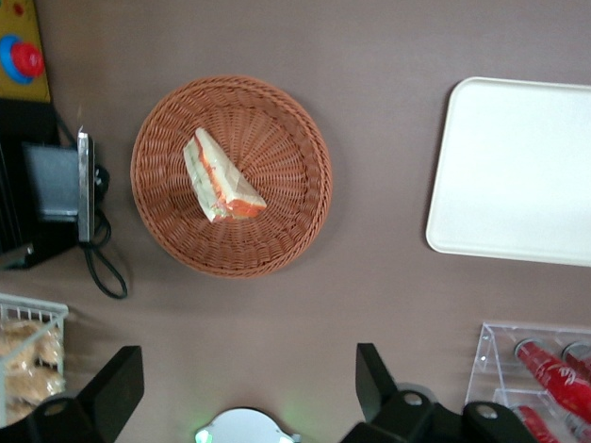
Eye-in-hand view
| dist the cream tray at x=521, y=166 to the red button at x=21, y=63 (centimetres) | 72.3 |
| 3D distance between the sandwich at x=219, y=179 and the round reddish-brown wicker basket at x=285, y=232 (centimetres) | 14.8 |
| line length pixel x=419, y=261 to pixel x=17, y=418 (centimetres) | 76.5 |
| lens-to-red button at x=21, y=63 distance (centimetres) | 49.0 |
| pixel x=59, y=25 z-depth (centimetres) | 54.2 |
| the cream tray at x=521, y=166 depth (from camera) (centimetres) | 55.2 |
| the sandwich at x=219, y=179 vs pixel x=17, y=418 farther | pixel x=17, y=418 |
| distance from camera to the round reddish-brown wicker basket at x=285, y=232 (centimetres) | 57.8 |
